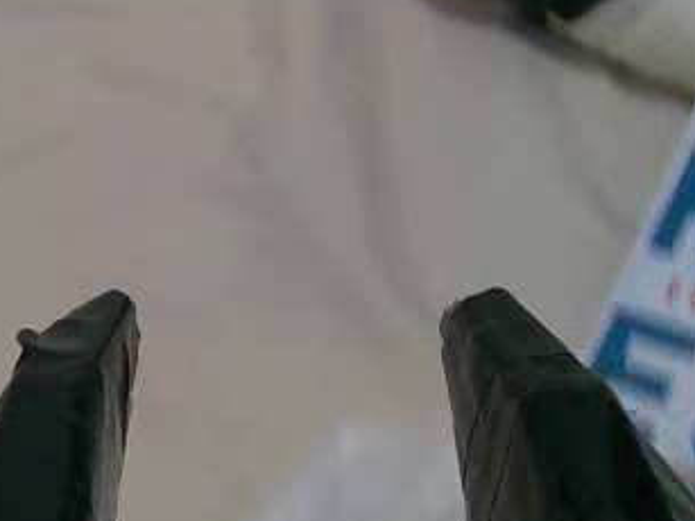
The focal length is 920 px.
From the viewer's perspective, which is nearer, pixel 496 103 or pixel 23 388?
pixel 23 388

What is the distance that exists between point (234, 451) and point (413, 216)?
112 mm

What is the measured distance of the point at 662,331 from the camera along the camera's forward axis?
0.905 ft

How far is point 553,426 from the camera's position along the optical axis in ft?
0.261

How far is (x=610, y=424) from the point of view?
8.0cm

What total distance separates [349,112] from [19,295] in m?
0.152

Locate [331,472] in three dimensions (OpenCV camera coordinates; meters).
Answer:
(-0.005, 0.061, 0.270)

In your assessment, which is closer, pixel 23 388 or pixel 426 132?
pixel 23 388

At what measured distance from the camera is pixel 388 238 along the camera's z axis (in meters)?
0.332

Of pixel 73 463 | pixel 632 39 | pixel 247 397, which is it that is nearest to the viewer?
pixel 73 463

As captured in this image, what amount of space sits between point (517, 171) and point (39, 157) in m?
0.195

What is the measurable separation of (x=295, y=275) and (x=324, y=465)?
7.6 centimetres

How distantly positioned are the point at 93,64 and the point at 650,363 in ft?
0.918

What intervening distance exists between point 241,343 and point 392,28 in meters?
0.181

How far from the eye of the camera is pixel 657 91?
373 mm

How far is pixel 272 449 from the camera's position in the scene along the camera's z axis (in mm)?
277

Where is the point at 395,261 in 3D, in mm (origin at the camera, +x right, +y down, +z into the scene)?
(16, 0, 325)

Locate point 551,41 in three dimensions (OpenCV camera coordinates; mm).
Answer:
(84, -92, 400)

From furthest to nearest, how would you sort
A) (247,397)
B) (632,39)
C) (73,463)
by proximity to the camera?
(632,39) → (247,397) → (73,463)

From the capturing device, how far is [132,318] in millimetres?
105

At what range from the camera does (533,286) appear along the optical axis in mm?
313

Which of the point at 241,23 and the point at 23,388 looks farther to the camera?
the point at 241,23

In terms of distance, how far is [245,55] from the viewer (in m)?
0.413
